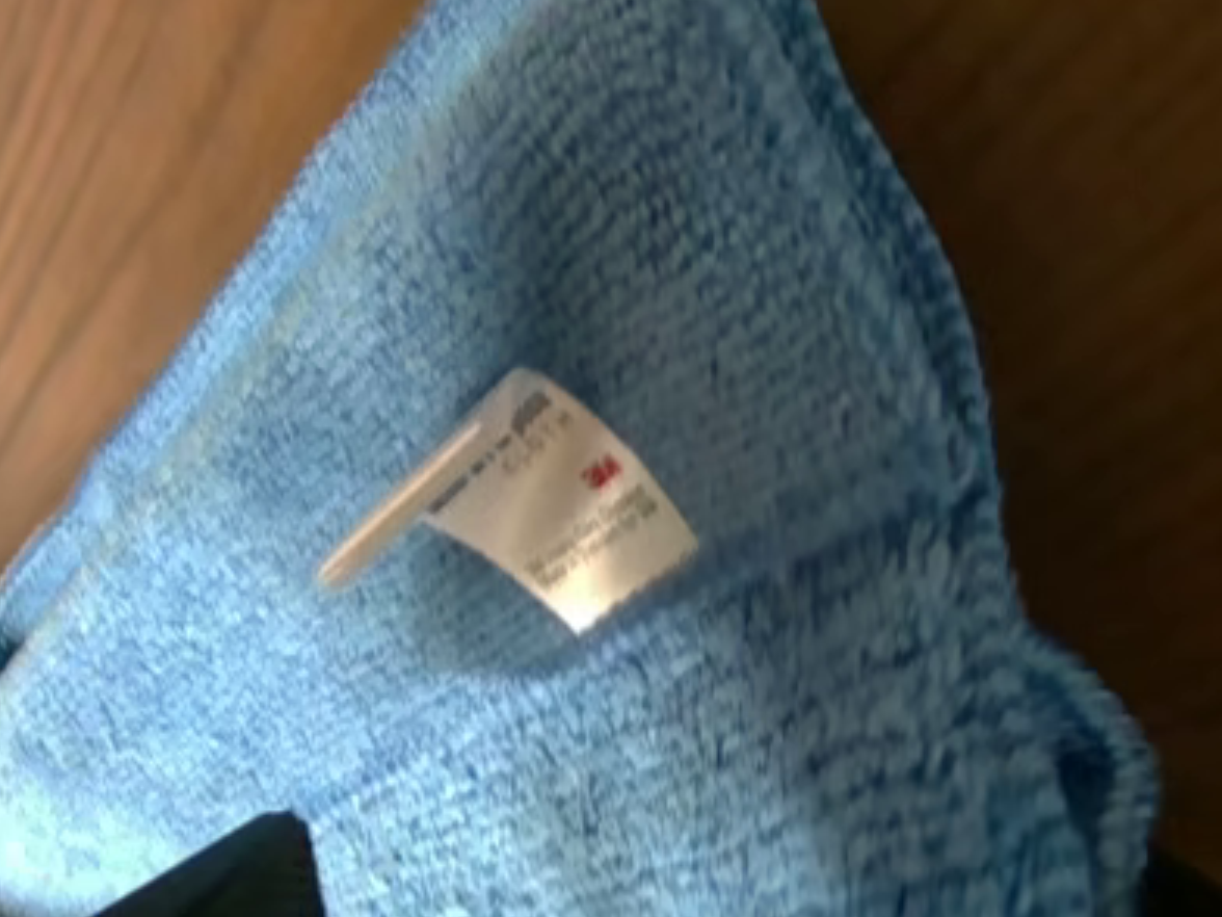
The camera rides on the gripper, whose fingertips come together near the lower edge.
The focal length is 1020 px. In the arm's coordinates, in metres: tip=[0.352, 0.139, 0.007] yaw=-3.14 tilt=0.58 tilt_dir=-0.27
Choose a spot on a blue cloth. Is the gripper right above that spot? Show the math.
Blue cloth: at (731, 837)
Spot straight below the gripper: (738, 847)
Error right in the image ≈ -0.001 m
Error up in the image ≈ 0.001 m
Image right, in the arm's axes = (cos(yaw), sin(yaw)) = (cos(-3.14), sin(-3.14)) = (-1.000, -0.002)
Image up, in the arm's axes = (-sin(yaw), cos(yaw)) = (0.002, -1.000)
Move = error right × image right + error up × image up = -0.001 × (-1.000, -0.002) + 0.001 × (0.002, -1.000) = (0.001, -0.001) m
New position = tip + move = (0.352, 0.139) + (0.001, -0.001) = (0.353, 0.138) m
Distance to move = √(0.001² + (-0.001)²) = 0.001 m
Lined up (within 0.02 m)? 0.001 < 0.02, so yes
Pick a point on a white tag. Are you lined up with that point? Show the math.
White tag: at (534, 488)
Spot straight below the gripper: (738, 847)
Error right in the image ≈ -0.026 m
Error up in the image ≈ 0.034 m
Image right, in the arm's axes = (cos(yaw), sin(yaw)) = (cos(-3.14), sin(-3.14)) = (-1.000, -0.002)
Image up, in the arm's axes = (-sin(yaw), cos(yaw)) = (0.002, -1.000)
Move = error right × image right + error up × image up = -0.026 × (-1.000, -0.002) + 0.034 × (0.002, -1.000) = (0.026, -0.034) m
New position = tip + move = (0.352, 0.139) + (0.026, -0.034) = (0.378, 0.105) m
Distance to move = √(0.026² + (-0.034)²) = 0.043 m
Lined up (within 0.02 m)? 0.043 ≥ 0.02, so no
